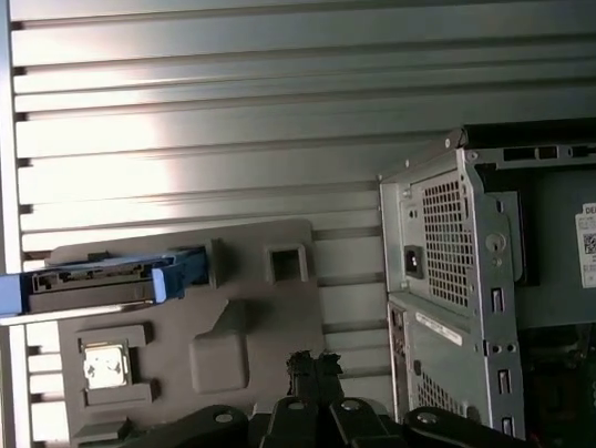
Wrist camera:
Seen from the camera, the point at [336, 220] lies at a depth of 37.7 cm.
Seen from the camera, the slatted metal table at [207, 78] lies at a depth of 37.2 cm.
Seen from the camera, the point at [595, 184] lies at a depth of 22.6 cm.
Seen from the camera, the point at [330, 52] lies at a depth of 37.9 cm.
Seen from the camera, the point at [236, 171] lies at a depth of 37.3 cm.
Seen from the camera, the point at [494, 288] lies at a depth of 20.7 cm.
